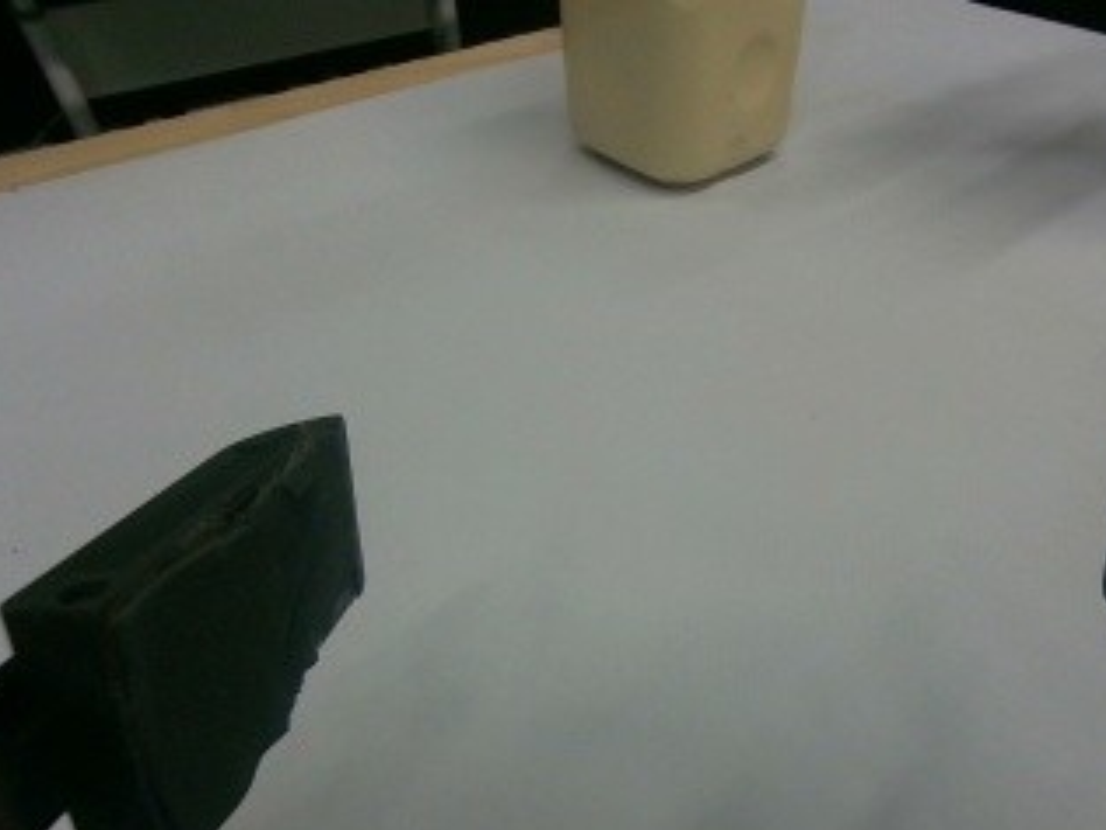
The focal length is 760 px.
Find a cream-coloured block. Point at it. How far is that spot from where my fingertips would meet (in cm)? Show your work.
Where the fingertips would meet: at (726, 471), depth ≈ 11.4 cm
Cream-coloured block: at (680, 64), depth ≈ 29.1 cm
Forward = object depth - fingertip depth = 29.1 - 11.4 = 17.7 cm
Right of the fingertips ≈ -0.2 cm
Down from the fingertips ≈ -14.4 cm
Total distance = √(forward² + right² + down²) = √(17.7² + (-0.2)² + (-14.4)²) = 22.8 cm
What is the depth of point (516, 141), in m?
0.369
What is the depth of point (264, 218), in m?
0.309
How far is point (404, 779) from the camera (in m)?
0.148
